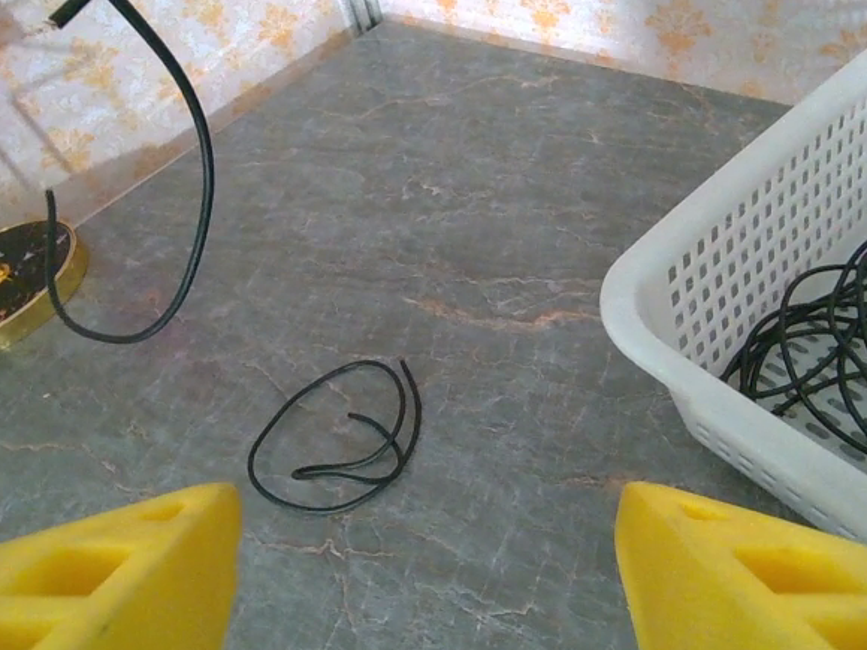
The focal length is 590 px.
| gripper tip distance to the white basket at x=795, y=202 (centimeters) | 29 |
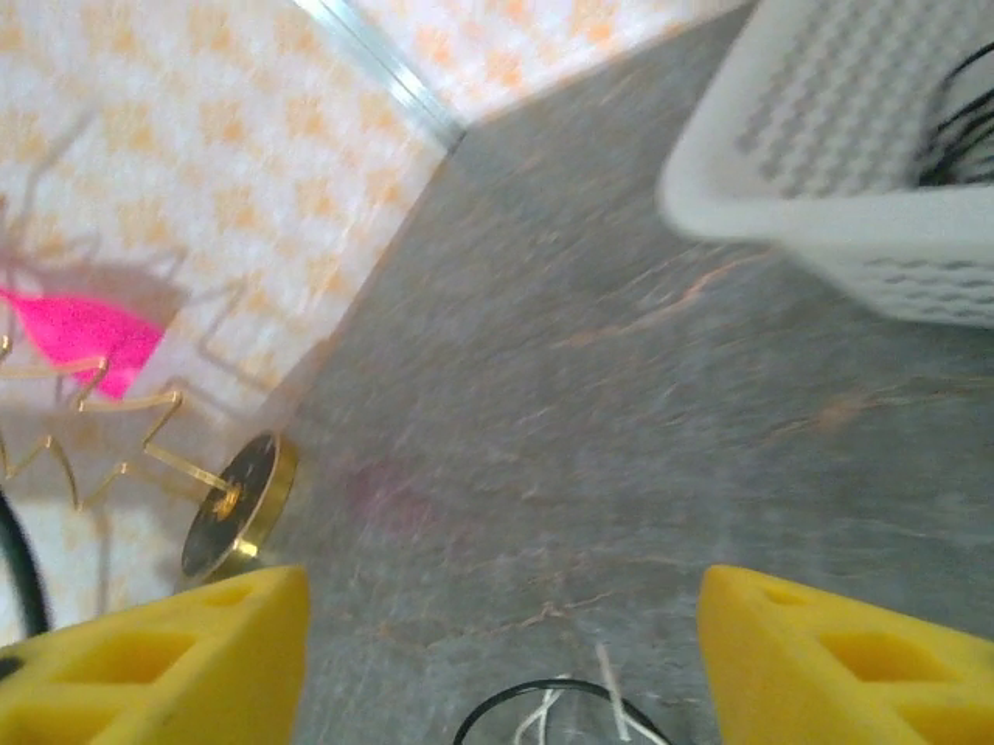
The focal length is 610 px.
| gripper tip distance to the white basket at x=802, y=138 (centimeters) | 21 |
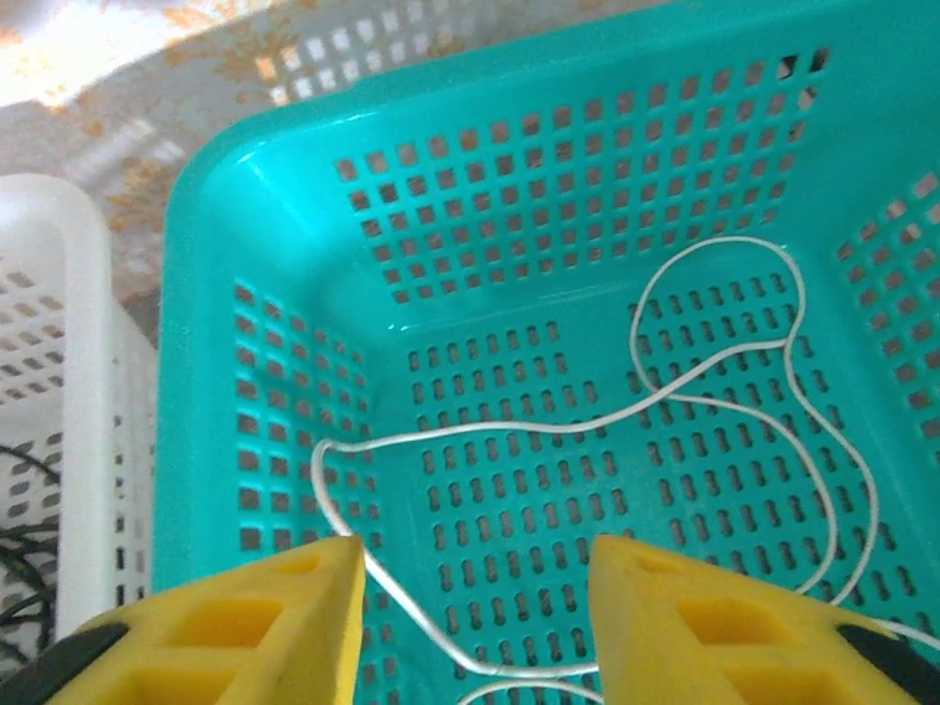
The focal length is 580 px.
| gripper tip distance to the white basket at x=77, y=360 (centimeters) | 13 |
